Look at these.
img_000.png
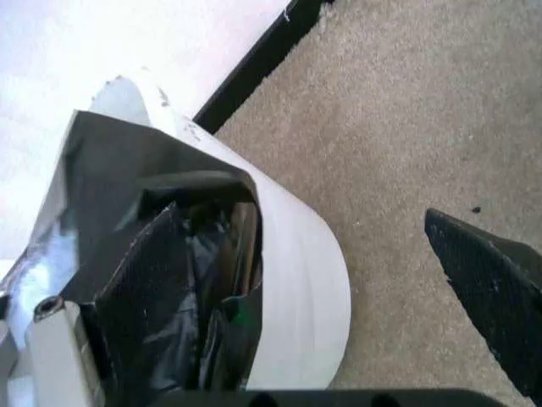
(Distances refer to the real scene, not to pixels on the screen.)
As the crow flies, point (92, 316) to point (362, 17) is 43.1cm.
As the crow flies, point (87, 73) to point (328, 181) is 38.5cm.
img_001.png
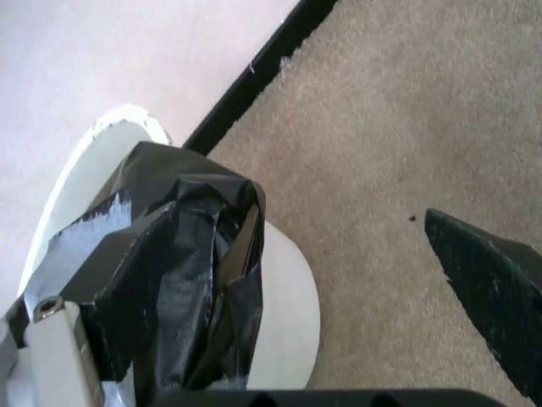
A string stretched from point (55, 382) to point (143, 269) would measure 3.7cm.
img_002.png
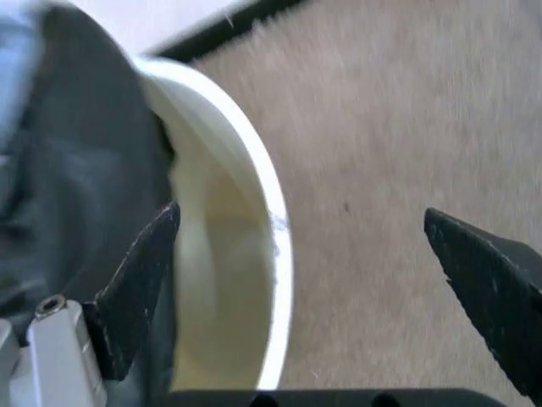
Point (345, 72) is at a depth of 47.9cm.
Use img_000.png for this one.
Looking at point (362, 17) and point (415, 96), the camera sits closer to point (415, 96).
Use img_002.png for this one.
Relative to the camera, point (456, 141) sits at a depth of 42.4cm.
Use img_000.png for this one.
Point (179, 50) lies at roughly 43.0cm from the camera.
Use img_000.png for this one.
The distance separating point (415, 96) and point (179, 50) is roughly 34.2cm.
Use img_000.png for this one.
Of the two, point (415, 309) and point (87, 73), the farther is point (87, 73).
